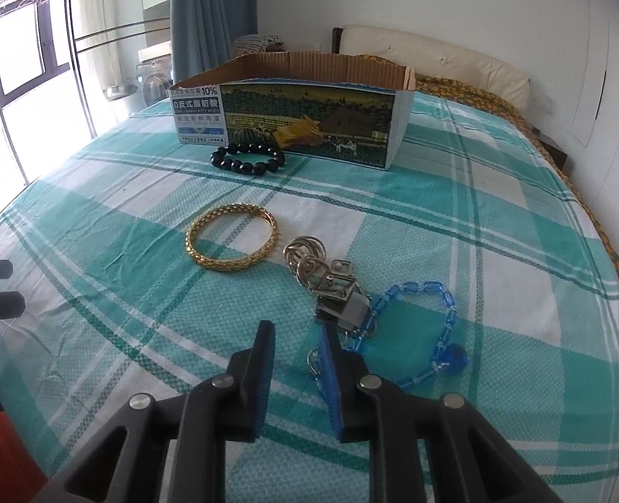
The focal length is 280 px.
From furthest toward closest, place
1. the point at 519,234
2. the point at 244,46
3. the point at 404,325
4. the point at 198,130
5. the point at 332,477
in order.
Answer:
1. the point at 244,46
2. the point at 198,130
3. the point at 519,234
4. the point at 404,325
5. the point at 332,477

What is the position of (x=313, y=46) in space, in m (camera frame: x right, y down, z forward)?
(0.064, -1.895, 2.022)

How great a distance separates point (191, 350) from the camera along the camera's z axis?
130mm

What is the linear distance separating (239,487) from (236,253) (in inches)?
5.63

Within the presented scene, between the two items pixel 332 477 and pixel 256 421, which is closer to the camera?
pixel 256 421

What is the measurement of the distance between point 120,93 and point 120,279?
3.086 meters

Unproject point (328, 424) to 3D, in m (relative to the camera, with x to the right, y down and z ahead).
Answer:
(0.009, 0.078, 0.107)

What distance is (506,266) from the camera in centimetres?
17.7

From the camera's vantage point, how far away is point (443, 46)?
60.16 inches

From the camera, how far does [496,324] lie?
141 millimetres

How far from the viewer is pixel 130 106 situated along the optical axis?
214.2cm

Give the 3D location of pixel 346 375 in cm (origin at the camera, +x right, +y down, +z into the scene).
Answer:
(1.2, 4.0, 8.3)

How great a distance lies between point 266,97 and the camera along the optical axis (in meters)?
0.246

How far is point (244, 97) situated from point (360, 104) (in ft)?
0.400

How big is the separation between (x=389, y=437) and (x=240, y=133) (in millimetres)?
311

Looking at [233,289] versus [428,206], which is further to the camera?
[428,206]

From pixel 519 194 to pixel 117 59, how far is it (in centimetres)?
353.0

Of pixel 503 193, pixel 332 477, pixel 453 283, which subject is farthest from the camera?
pixel 503 193

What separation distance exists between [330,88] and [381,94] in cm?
4.8

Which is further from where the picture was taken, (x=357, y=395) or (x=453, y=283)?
(x=453, y=283)

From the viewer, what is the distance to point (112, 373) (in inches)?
4.46

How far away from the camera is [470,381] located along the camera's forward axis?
4.62 inches

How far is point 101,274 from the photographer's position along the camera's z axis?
163 millimetres
